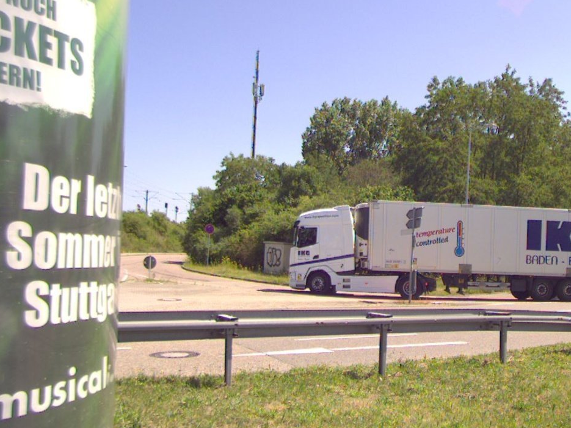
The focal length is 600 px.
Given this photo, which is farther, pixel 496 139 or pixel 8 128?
pixel 496 139

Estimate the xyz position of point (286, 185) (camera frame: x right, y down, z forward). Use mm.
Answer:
(227, -2087, 48366)

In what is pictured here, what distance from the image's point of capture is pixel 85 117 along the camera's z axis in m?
2.10

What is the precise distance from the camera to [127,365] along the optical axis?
8283mm

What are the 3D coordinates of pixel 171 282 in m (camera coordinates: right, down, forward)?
(-4.74, 2.85, 26.29)

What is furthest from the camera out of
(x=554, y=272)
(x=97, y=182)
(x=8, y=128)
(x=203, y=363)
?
(x=554, y=272)

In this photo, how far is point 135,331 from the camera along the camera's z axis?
21.7ft

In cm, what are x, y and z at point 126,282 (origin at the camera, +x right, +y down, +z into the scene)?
(-626, 271, 2490)

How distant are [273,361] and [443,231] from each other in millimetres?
18112

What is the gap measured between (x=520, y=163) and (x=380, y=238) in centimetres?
1887

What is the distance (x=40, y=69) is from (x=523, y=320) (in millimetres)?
8469

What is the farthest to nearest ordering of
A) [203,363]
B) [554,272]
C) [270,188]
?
[270,188] → [554,272] → [203,363]

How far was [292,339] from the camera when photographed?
11038 millimetres

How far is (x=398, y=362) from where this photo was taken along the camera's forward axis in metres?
7.77

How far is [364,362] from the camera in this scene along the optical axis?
26.3ft

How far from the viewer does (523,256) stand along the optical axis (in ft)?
83.2

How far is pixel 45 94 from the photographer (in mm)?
1919

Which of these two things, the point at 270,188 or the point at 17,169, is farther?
the point at 270,188

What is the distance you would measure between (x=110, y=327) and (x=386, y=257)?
19583 millimetres

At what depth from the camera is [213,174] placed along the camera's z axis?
54.9 m

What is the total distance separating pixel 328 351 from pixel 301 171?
38.7 metres

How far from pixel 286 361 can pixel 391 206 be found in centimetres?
1812

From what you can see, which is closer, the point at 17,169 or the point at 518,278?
the point at 17,169
